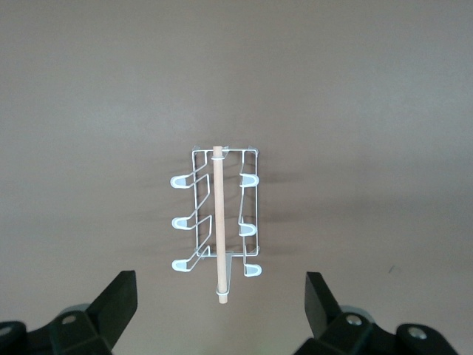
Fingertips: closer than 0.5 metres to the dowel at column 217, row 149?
yes

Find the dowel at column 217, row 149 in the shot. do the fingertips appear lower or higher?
lower

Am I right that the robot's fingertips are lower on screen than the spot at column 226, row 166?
yes

